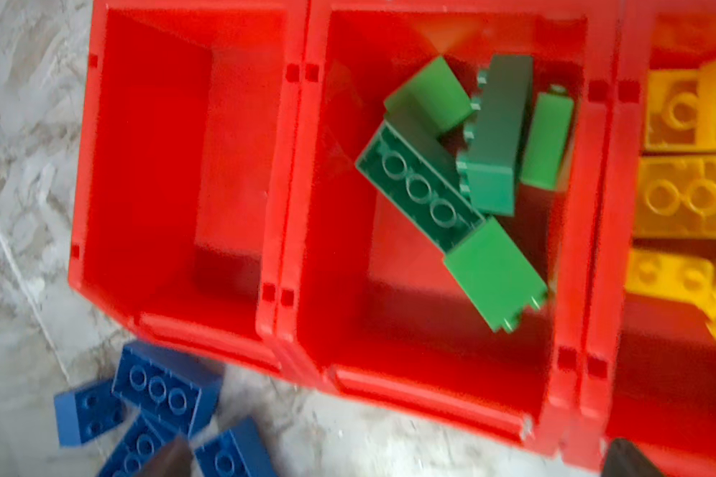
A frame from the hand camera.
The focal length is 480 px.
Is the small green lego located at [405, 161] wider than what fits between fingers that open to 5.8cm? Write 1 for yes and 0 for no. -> 0
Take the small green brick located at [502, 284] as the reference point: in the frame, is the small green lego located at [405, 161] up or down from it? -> Up
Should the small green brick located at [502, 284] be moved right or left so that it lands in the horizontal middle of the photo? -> Left
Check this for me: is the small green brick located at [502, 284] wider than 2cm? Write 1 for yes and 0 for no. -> 1
